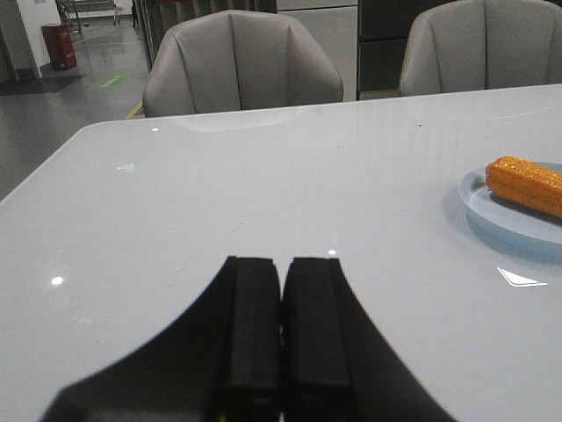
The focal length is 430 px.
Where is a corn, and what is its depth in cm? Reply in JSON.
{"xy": [515, 179], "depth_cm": 46.3}
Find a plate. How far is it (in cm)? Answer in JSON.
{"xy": [529, 229], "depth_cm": 43.9}
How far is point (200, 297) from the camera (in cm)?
9.6
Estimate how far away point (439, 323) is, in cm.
33.5
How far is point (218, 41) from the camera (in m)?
1.136
